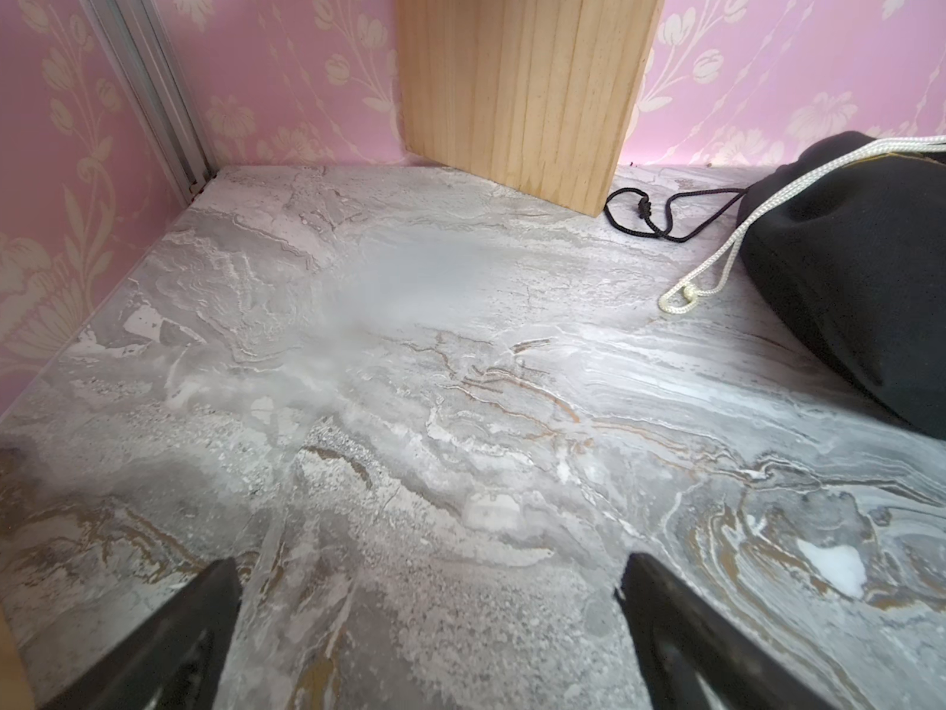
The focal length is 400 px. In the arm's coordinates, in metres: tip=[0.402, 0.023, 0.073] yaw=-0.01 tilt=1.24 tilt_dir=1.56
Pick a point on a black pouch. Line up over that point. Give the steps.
Black pouch: at (884, 296)
Where the gripper would land: (434, 634)
Error right in the image ~ 0.170 m
Error up in the image ~ 0.087 m
Image right, in the arm's axes = (cos(yaw), sin(yaw)) = (cos(-0.01), sin(-0.01)) = (1.000, -0.010)
Image up, in the arm's axes = (-sin(yaw), cos(yaw)) = (0.010, 1.000)
Move = error right * image right + error up * image up = 0.170 * (1.000, -0.010) + 0.087 * (0.010, 1.000) = (0.171, 0.085) m
Goal = tip + move = (0.402, 0.023) + (0.171, 0.085) = (0.573, 0.108) m
Length of the move = sqrt(0.171**2 + 0.085**2) = 0.191 m
Already lined up (within 0.02 m)? 0.191 >= 0.02, so no
